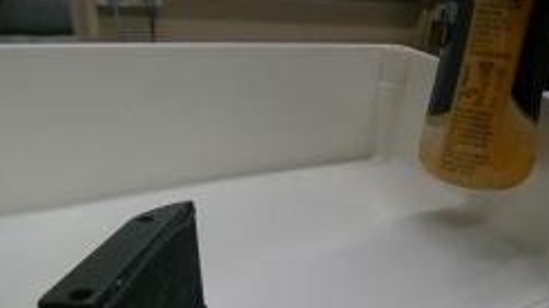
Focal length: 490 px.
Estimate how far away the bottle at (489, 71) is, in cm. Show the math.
Real size: about 4.8 cm
Endpoints: (441, 64), (543, 80)
Size in the image = sqrt((543 - 441)^2 + (80 - 64)^2) = 103 px
Depth = focal length * real size / size in the image = 490 * 4.8 / 103 = 22.8 cm
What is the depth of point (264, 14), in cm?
155.2
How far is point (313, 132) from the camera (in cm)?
33.1
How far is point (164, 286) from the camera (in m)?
0.087
